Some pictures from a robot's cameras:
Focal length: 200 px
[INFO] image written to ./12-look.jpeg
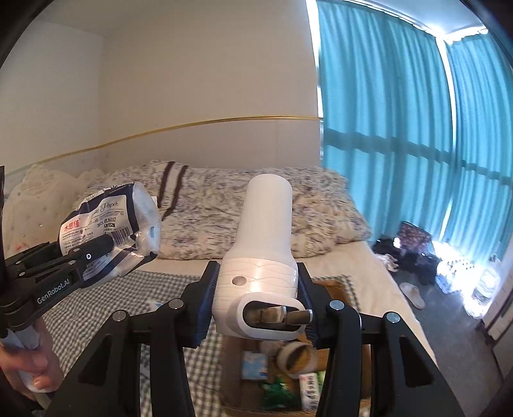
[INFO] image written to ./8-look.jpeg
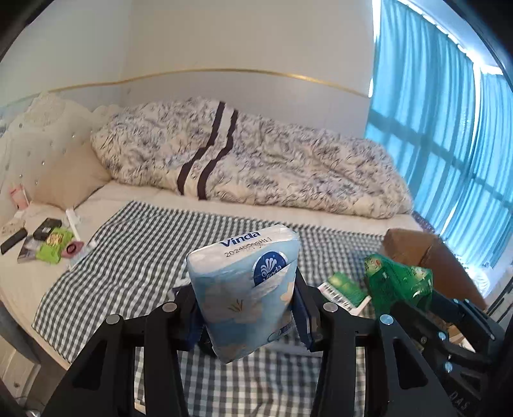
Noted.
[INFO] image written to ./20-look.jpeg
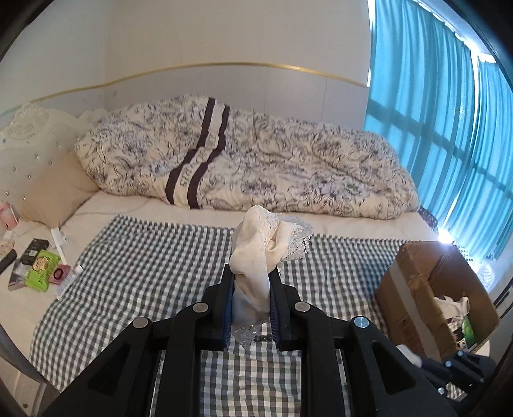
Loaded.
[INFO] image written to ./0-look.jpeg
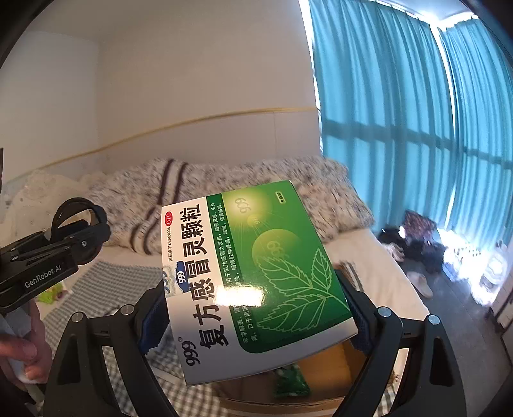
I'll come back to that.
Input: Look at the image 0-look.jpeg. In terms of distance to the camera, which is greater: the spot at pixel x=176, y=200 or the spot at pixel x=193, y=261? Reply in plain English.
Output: The spot at pixel x=176, y=200 is the more distant one.
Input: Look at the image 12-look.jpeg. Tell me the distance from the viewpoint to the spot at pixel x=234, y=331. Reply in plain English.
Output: About 7.7 cm from the camera.
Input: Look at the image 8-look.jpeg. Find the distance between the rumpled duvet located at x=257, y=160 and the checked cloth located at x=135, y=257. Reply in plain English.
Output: Around 67.9 cm.
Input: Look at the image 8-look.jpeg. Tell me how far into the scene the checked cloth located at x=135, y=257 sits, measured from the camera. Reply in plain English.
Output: Estimated at 43.1 cm.
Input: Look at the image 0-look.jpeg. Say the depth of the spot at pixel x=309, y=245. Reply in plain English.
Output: It's about 9.2 cm away.
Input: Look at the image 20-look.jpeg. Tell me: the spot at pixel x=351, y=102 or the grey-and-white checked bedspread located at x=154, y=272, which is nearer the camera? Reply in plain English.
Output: That would be the grey-and-white checked bedspread located at x=154, y=272.
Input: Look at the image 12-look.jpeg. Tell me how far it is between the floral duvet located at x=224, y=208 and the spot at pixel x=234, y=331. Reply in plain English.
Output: About 94.0 cm, straight-line.
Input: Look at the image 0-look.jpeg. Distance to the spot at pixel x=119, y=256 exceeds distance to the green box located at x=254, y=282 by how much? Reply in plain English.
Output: Around 70.8 cm deeper.
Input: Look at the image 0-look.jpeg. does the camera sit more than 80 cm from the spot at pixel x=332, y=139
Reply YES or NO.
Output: YES
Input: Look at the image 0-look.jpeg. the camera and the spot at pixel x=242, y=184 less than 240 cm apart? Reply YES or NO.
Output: YES
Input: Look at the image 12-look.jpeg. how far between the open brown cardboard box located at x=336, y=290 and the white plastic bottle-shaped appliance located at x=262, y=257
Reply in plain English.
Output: Somewhere around 36.4 cm.
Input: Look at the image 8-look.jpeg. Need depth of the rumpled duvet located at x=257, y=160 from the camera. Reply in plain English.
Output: That's 90.0 cm.
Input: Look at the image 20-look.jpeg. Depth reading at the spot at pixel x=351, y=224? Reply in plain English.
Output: Around 60.5 cm.
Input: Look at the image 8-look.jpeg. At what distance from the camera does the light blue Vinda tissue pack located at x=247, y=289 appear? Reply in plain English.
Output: Around 7.8 cm.
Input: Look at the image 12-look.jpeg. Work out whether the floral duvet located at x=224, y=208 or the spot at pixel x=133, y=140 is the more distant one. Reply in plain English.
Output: The spot at pixel x=133, y=140 is the farther one.
